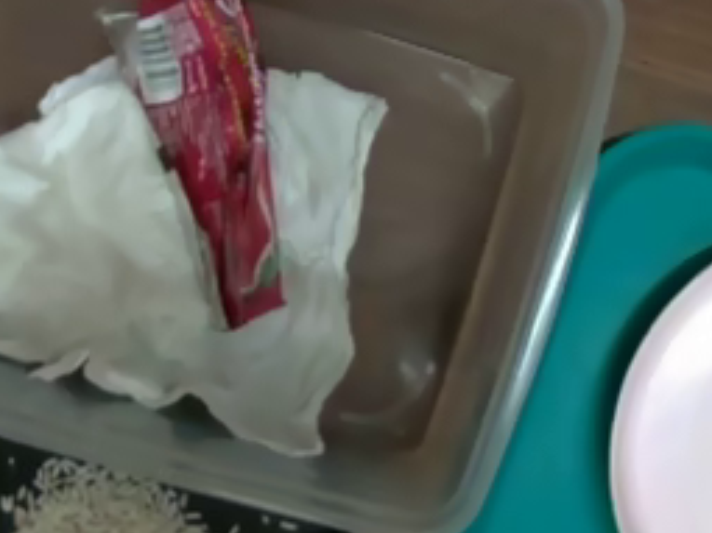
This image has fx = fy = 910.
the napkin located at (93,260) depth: 35.2 cm
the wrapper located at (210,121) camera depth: 35.1 cm
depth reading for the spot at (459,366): 36.2 cm
